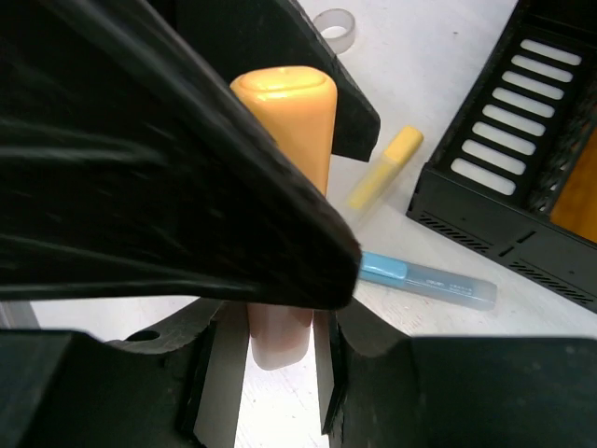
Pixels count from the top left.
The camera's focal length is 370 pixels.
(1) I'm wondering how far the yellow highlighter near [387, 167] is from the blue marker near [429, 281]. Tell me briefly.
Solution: About 4.4 inches.
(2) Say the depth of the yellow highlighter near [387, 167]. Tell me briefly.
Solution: Estimated at 13.4 inches.
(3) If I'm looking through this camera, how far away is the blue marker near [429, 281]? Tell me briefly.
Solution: Around 11.9 inches.
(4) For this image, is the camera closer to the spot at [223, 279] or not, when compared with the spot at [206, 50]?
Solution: yes
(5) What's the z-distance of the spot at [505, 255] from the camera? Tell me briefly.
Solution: The camera is 11.7 inches from the spot at [505, 255].
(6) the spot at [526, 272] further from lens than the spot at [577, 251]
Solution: yes
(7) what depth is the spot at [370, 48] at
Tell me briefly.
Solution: Its depth is about 16.2 inches.
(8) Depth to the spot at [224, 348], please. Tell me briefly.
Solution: Close to 2.5 inches.
